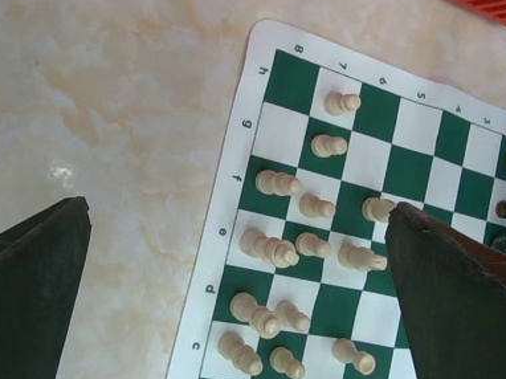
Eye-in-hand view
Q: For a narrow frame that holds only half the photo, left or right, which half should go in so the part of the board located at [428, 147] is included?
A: Right.
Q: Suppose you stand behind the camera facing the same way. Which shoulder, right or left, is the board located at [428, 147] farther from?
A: Left.
